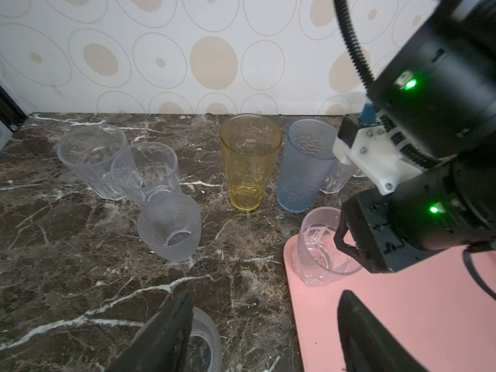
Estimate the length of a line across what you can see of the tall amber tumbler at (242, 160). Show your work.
True span ~ 7.2 cm
Opposite edges: (221, 154), (273, 169)
Span in the image = sqrt((273 - 221)**2 + (169 - 154)**2) = 54 px
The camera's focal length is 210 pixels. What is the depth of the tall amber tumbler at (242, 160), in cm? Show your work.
Depth = focal length * true span / span in the image = 210 * 7.2 / 54 = 28.0 cm
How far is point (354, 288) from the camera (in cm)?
31.1
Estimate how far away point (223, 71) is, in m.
0.481
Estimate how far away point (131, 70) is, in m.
0.446
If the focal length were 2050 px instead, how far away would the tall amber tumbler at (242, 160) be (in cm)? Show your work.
Depth = focal length * true span / span in the image = 2050 * 7.2 / 54 = 273.3 cm
